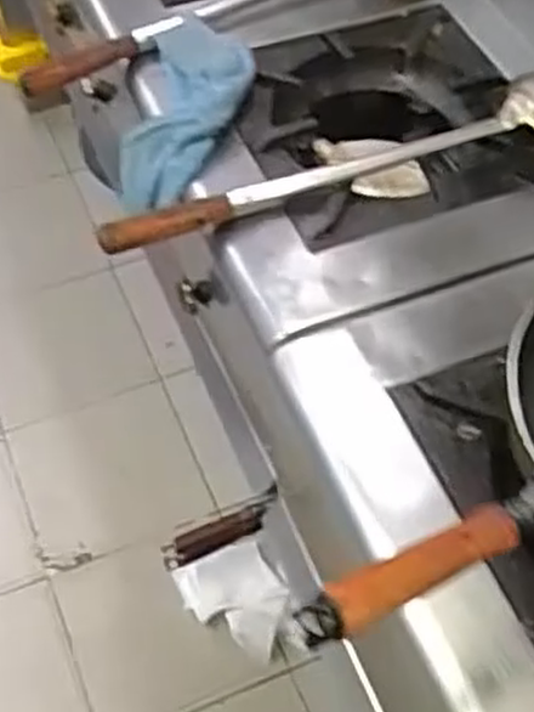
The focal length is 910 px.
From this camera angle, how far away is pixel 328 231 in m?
0.842

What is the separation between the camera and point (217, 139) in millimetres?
905

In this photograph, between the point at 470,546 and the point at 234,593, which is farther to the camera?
the point at 234,593

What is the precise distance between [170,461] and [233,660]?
360 mm

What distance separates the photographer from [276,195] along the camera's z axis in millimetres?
863

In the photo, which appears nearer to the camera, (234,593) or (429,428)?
(429,428)

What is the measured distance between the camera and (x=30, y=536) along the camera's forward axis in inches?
60.25

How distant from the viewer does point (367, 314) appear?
0.796m

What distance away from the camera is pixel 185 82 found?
0.966 metres

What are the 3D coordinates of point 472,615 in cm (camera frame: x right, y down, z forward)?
(14.5, 18.3, 62.8)

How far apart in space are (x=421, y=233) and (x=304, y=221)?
0.109m

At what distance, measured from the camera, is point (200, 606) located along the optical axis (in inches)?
55.49

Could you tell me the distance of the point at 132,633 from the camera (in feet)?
4.649

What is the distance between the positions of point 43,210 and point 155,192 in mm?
1165

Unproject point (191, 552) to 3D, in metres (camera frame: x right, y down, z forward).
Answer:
(-0.117, 0.304, 1.392)

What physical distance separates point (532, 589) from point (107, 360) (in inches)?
47.26

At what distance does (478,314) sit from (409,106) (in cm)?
32.0

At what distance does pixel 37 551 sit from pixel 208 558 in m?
0.310

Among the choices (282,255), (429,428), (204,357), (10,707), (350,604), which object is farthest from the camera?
(10,707)

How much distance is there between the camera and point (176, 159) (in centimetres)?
90.8

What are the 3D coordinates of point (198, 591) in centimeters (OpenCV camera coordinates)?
(-10.8, 37.1, 141.6)

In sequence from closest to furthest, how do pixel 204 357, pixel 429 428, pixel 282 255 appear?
pixel 429 428 < pixel 282 255 < pixel 204 357

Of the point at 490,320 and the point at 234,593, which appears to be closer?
the point at 490,320
